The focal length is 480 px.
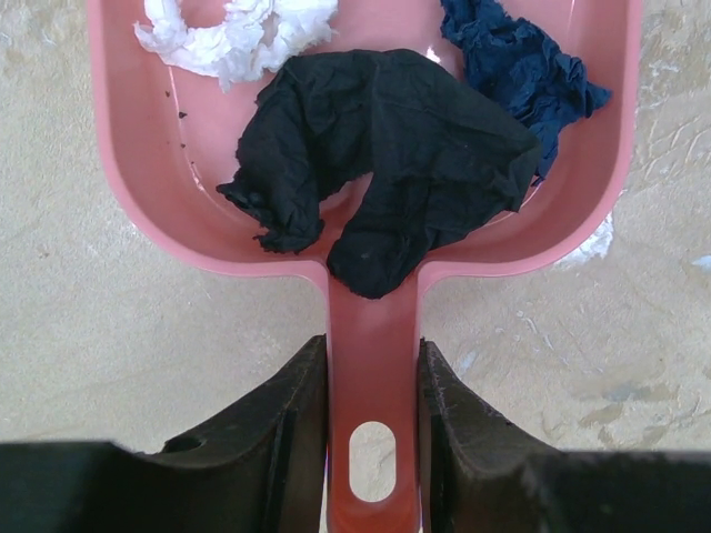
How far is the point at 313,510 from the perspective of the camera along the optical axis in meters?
0.108

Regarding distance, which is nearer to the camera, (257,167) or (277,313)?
(257,167)

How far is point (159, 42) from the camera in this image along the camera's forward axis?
5.36 inches

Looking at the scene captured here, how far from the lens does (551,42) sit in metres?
0.123

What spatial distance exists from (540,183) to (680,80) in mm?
59

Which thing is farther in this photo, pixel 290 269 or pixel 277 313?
pixel 277 313

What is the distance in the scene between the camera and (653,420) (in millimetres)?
188

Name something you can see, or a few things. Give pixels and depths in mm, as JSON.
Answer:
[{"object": "pink dustpan", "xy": [160, 167], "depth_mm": 143}, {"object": "dark blue wad", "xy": [522, 67], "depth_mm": 125}, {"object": "black wad", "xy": [388, 167], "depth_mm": 127}, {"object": "white wad", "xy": [237, 27], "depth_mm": 136}]

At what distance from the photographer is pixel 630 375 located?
18.2 cm

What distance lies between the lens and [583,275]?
0.168m

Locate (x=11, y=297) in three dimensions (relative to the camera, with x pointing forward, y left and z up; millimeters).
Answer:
(176, 119, -11)

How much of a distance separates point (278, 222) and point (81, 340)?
9.6 centimetres

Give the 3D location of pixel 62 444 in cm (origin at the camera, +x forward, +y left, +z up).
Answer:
(3.6, 2.1, -1.3)

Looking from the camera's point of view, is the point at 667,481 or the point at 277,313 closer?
the point at 667,481

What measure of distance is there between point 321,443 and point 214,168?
9.0 centimetres

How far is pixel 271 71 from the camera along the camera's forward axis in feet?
0.475

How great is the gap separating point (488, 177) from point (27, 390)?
0.184m

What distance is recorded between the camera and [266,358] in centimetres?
18.2
